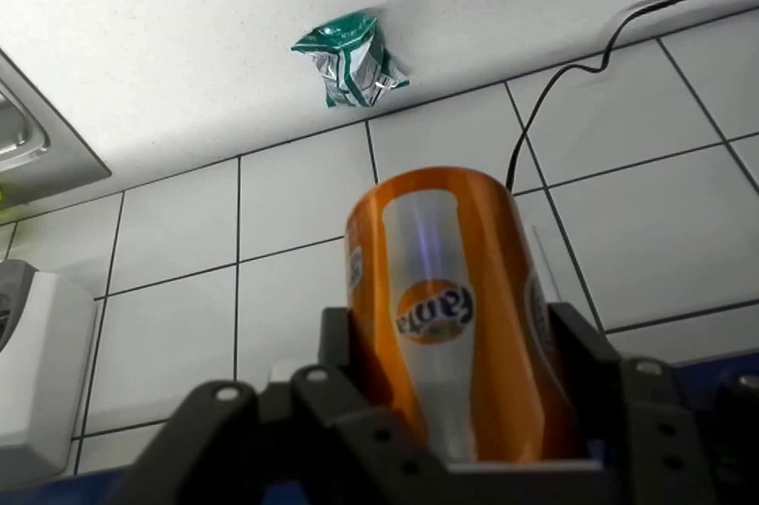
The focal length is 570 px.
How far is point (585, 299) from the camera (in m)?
0.610
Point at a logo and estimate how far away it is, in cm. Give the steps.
Position in the image: (436, 310)
Edge pixels: (397, 311), (474, 311)
Size in the image = 474 - 397 = 77 px
Physical size ~ 1.9 cm
Depth = focal length * physical size / size in the image = 570 * 1.9 / 77 = 14.1 cm
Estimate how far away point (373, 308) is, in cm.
14.9
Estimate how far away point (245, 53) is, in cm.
73.6
